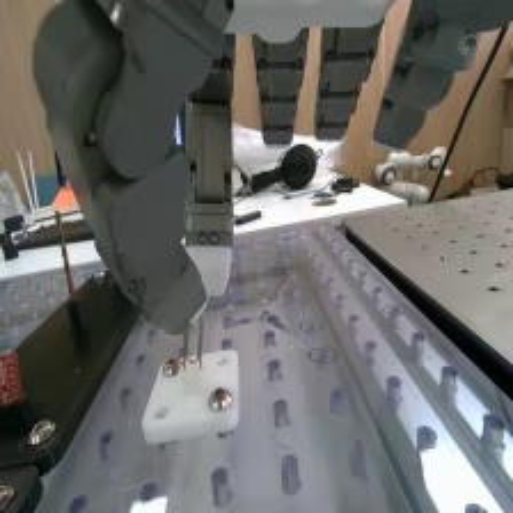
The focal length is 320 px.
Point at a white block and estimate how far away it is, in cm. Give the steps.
Pixel: (191, 422)
Opposite edges: (147, 404), (238, 389)
Apparent size = √((238 - 147)² + (404 - 389)²) = 92 px
True size ≈ 3.9 cm
Distance = focal length × true size / apparent size = 320 × 3.9 / 92 = 13.6 cm
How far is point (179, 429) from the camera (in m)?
0.124
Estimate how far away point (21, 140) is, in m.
2.446
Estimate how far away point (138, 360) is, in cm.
17.7
